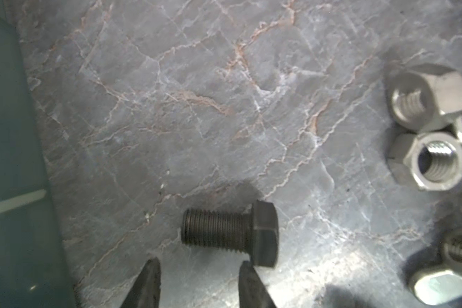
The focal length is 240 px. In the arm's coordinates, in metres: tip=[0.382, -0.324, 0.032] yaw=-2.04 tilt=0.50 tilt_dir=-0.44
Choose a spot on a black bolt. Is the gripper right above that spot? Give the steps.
Black bolt: pixel (246, 233)
Spot straight below the gripper: (197, 251)
Error right in the picture ~ 0.020 m
Error up in the picture ~ 0.012 m
Picture right, in the arm's axes = (cos(yaw), sin(yaw)) = (cos(-2.04), sin(-2.04)) = (-0.452, -0.892)
Picture up, in the arm's axes = (-sin(yaw), cos(yaw)) = (0.892, -0.452)
Move = error right * picture right + error up * picture up = 0.020 * (-0.452, -0.892) + 0.012 * (0.892, -0.452) = (0.002, -0.023) m
Goal = tip + move = (0.382, -0.324) + (0.002, -0.023) = (0.384, -0.347) m
Length of the move = sqrt(0.002**2 + (-0.023)**2) = 0.023 m
Lined up (within 0.02 m)? 0.023 >= 0.02, so no
